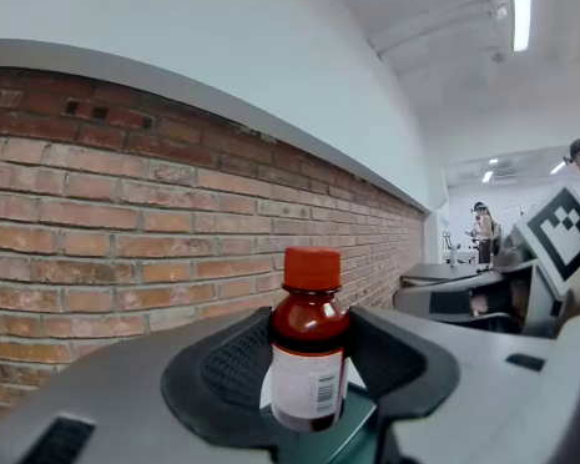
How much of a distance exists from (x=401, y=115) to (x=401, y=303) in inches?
80.65

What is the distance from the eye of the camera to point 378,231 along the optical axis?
119.8 centimetres

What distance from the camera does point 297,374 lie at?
0.331ft

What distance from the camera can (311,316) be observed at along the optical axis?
0.335 ft

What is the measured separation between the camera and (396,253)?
1447 mm

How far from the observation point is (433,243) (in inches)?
91.34

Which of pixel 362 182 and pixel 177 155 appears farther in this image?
pixel 362 182

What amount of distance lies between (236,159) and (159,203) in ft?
0.82

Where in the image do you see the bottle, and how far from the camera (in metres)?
(309, 362), 0.099 metres

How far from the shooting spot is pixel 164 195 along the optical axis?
40.8 cm

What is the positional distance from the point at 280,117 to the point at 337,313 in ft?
1.67

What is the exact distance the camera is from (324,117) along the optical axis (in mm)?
595

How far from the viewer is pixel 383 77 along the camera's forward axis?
1.25 m

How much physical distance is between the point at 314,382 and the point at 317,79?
82.1cm

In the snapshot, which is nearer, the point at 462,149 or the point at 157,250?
the point at 157,250

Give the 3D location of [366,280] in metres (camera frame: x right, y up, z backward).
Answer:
(0.443, -0.291, -1.045)

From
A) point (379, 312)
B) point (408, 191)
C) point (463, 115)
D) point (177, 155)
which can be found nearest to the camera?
point (379, 312)

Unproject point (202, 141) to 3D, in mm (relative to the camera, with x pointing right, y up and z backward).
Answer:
(-244, 243, -464)
